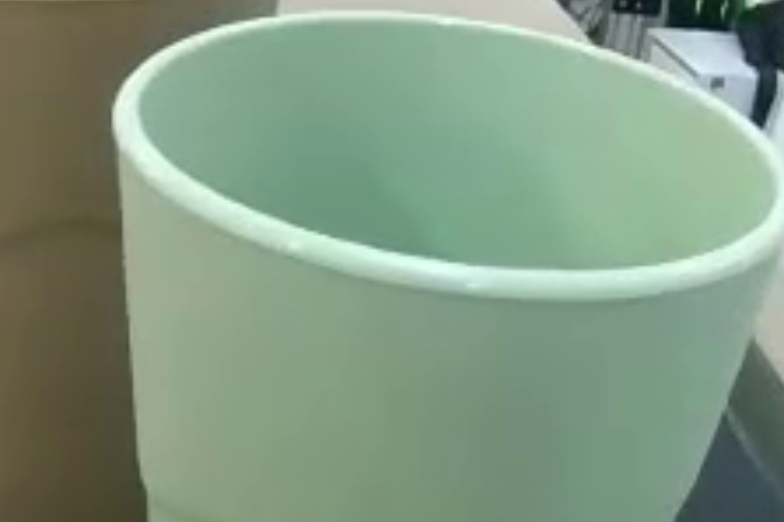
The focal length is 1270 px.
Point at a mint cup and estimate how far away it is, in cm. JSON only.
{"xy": [442, 481], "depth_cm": 13.7}
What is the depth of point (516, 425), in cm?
13.2
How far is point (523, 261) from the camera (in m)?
0.204
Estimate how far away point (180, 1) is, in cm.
20.0
